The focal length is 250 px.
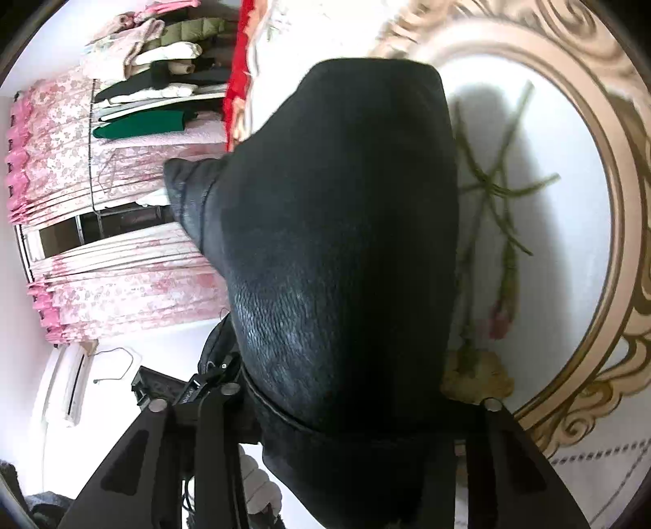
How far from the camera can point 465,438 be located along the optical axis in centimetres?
6.4

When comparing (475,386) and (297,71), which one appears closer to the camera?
(475,386)

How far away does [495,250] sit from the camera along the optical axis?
85 millimetres

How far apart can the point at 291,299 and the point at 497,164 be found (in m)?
0.094

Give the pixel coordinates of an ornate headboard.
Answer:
(610, 163)

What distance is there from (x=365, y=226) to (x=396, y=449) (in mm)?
67

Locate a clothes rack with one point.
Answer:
(163,81)

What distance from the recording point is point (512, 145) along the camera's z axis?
0.065m

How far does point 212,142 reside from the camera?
112.6 cm

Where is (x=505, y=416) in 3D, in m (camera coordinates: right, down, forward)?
(0.069, 0.053, 0.065)

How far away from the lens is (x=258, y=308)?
0.069 metres

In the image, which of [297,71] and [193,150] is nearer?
[297,71]

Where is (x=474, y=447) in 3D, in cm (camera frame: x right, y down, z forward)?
(5.4, 6.2, 6.2)

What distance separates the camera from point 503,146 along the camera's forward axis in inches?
2.72

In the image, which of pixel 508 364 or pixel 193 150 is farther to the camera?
pixel 193 150

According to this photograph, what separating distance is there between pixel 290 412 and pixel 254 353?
2.1 cm

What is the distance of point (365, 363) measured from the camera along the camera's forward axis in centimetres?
6.1

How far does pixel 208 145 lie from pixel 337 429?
57.44 inches

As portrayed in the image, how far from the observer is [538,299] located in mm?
68
